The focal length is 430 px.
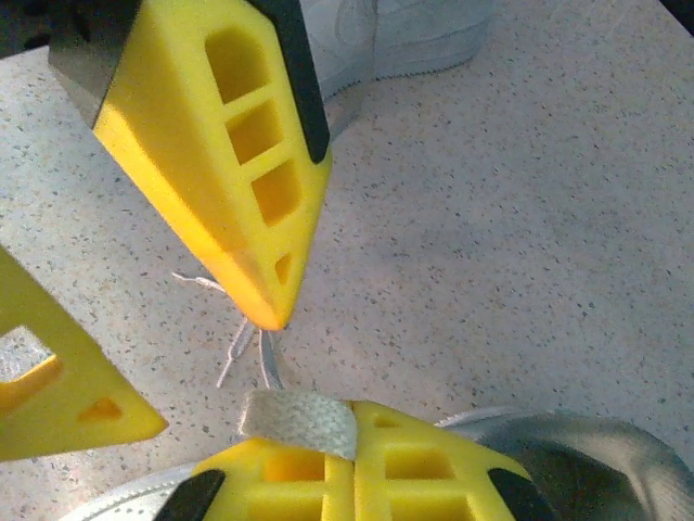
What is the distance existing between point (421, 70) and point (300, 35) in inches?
11.60

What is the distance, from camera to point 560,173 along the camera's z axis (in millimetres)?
325

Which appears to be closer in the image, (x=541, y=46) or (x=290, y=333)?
(x=290, y=333)

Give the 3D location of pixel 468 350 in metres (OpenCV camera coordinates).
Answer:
(0.077, 0.055, 0.272)

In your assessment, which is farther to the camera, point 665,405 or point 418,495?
point 665,405

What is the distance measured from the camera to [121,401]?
67mm

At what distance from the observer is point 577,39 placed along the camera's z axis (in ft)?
1.230

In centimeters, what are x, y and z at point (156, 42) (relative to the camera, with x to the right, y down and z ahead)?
(-2.7, -3.1, 5.9)

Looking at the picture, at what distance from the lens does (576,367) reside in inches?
10.79

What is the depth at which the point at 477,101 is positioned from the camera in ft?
1.119

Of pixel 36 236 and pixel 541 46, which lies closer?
pixel 36 236

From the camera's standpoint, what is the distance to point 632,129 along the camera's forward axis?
1.133ft

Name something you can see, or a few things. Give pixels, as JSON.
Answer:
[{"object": "flat white lace", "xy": [299, 421]}]

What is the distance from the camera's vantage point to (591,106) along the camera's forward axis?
1.147 ft

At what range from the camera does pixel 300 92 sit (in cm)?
7.9

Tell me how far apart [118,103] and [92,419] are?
0.183ft

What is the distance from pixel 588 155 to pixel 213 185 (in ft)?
1.128

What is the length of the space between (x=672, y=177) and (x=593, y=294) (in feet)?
0.430
